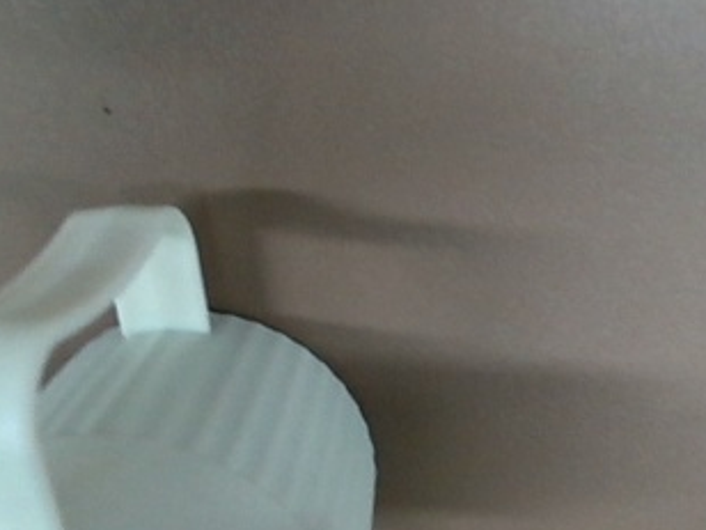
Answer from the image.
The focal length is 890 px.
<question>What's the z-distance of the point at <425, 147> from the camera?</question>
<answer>0.173 m</answer>
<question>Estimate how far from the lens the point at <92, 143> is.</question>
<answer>0.181 m</answer>
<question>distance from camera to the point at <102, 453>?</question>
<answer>0.136 m</answer>
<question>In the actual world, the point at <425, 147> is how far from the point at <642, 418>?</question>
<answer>0.076 m</answer>
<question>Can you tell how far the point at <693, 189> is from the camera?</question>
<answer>0.169 m</answer>
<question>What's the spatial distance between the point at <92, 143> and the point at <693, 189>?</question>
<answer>0.118 m</answer>
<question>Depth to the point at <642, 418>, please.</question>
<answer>0.188 m</answer>
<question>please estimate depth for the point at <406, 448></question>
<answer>0.198 m</answer>
